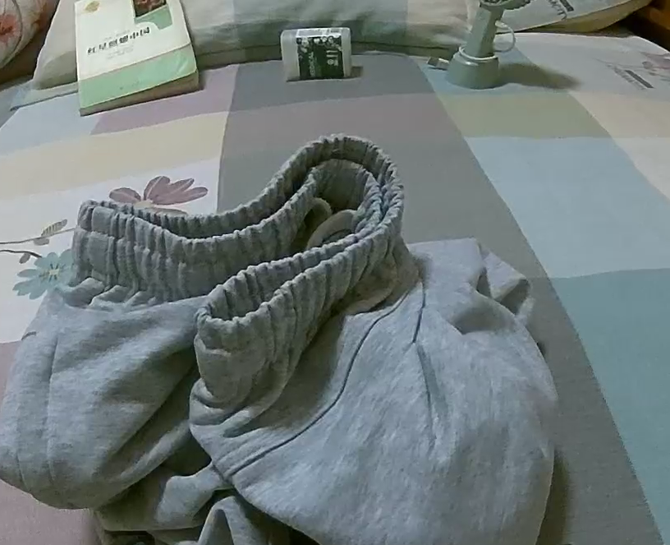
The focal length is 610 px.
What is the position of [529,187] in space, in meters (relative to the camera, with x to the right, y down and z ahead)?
(0.170, -0.080, 0.527)

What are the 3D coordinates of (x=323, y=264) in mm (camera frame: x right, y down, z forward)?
(-5, -3, 254)

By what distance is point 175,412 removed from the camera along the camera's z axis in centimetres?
25.0

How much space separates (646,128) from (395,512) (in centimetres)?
61.4

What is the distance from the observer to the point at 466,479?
212 millimetres

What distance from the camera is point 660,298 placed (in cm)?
40.0

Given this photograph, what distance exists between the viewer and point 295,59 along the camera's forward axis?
746 millimetres

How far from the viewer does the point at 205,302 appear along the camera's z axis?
9.41 inches

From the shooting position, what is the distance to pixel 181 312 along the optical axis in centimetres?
25.5

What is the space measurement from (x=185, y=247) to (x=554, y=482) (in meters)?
0.213

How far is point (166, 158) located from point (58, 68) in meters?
0.403

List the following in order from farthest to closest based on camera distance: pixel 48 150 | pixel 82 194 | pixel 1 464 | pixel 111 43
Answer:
1. pixel 111 43
2. pixel 48 150
3. pixel 82 194
4. pixel 1 464

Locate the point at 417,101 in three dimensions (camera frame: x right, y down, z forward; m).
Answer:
(0.093, -0.201, 0.692)

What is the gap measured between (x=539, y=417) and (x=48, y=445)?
0.648ft

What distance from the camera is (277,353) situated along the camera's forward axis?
245 millimetres

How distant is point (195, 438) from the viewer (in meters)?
0.237

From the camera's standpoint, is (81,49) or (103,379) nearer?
(103,379)

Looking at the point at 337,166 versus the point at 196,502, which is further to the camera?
the point at 337,166

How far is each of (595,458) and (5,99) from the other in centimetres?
98.7

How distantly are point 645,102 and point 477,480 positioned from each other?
0.689 m

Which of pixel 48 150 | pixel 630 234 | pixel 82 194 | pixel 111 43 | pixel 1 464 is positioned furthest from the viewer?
pixel 111 43

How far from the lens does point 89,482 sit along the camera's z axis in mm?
220

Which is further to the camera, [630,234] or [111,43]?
[111,43]
